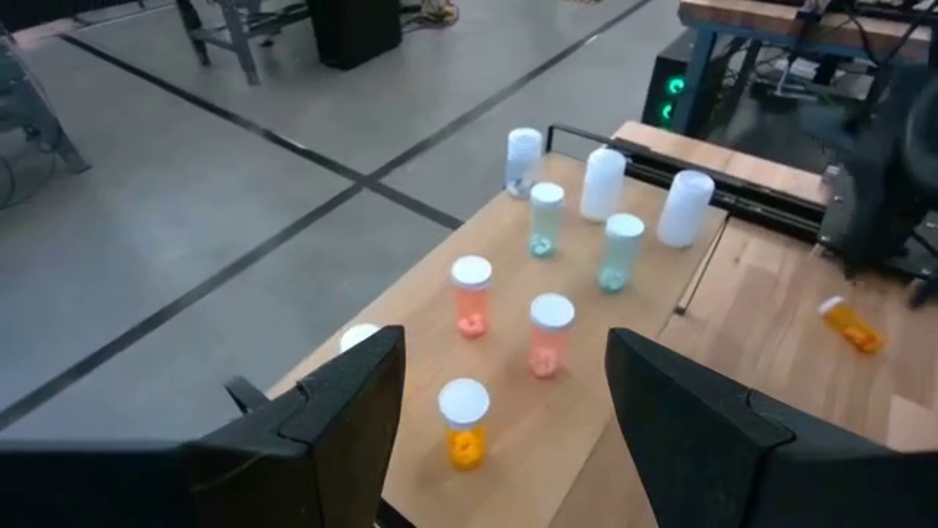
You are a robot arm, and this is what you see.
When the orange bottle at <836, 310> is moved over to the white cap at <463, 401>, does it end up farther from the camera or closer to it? closer
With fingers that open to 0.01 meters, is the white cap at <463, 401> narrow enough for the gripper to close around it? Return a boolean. False
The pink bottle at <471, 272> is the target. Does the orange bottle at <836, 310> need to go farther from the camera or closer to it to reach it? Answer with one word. closer
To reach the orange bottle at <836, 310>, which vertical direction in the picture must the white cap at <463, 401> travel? up
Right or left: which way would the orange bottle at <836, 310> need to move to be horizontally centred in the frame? left
